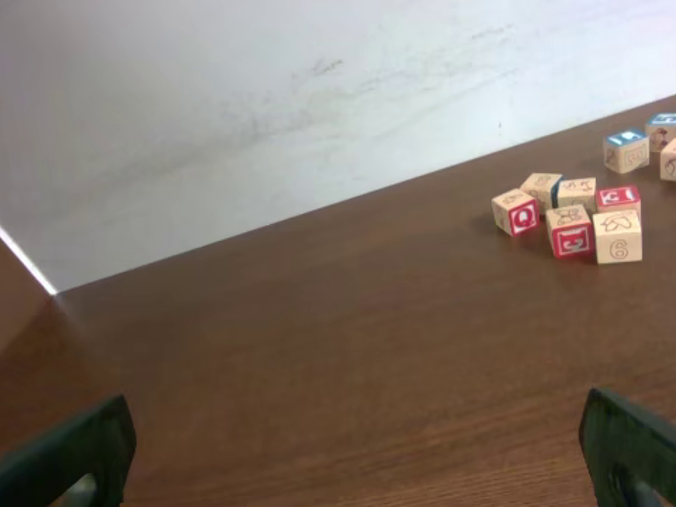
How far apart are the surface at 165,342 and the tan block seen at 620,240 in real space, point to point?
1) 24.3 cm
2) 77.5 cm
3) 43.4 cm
3
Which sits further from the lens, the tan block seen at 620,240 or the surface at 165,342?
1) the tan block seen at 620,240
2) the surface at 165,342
2
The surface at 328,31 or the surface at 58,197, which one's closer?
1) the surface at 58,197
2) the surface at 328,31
2
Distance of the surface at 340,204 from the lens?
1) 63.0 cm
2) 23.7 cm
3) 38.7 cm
1
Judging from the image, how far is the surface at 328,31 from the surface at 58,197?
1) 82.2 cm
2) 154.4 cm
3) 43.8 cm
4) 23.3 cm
3
